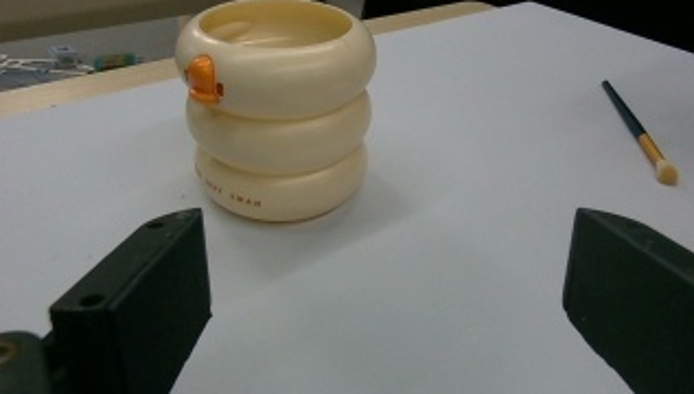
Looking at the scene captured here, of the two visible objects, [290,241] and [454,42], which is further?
[454,42]

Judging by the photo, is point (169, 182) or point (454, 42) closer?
point (169, 182)

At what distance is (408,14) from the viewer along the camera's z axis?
652mm

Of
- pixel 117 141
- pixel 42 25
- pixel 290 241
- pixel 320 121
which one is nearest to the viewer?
pixel 320 121

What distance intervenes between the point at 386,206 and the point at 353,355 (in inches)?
4.17

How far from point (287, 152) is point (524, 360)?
5.74 inches

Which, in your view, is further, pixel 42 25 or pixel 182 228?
pixel 42 25

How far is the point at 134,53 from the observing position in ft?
6.72

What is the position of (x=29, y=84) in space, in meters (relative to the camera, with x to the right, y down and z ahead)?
(-1.254, -0.446, 1.876)

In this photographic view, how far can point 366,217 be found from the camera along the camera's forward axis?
28.0 centimetres

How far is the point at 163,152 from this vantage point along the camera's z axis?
12.75 inches

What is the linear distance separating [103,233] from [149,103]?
152 mm

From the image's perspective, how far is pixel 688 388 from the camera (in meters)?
0.07

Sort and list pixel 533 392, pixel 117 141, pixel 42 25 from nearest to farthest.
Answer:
1. pixel 533 392
2. pixel 117 141
3. pixel 42 25

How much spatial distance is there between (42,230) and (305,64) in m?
0.17

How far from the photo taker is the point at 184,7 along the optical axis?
1599 millimetres

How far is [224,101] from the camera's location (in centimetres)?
22.1

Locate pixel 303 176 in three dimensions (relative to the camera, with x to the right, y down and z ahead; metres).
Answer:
(-0.023, -0.011, 0.251)

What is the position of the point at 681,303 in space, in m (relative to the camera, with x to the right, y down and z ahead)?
(0.051, 0.016, 0.072)

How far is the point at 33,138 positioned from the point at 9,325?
0.17m

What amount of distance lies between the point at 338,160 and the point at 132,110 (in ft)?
0.67

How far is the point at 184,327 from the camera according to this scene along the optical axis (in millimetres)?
85

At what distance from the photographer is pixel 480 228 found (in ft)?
0.91
